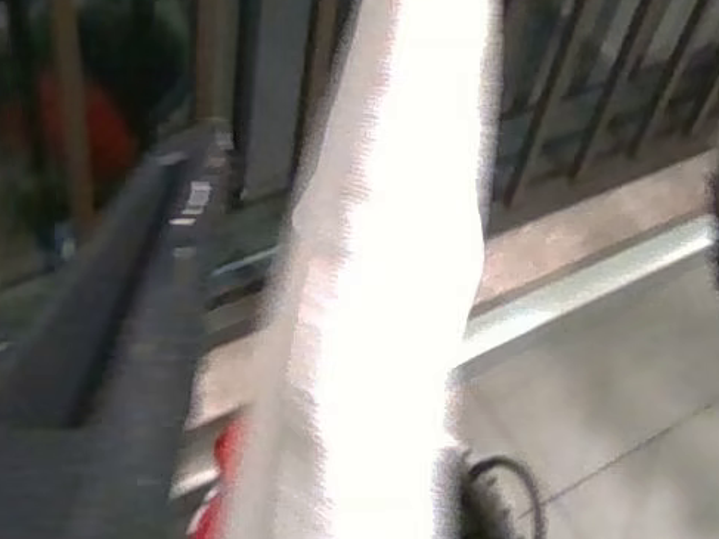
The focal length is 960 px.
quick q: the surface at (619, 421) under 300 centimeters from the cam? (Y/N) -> Y.
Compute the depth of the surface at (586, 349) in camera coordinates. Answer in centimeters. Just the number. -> 167.8
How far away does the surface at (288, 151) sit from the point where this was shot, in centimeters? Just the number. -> 107.7
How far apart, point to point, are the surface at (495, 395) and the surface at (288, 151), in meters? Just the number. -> 0.689
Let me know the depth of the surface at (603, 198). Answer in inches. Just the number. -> 58.1
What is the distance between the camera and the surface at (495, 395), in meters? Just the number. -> 1.594
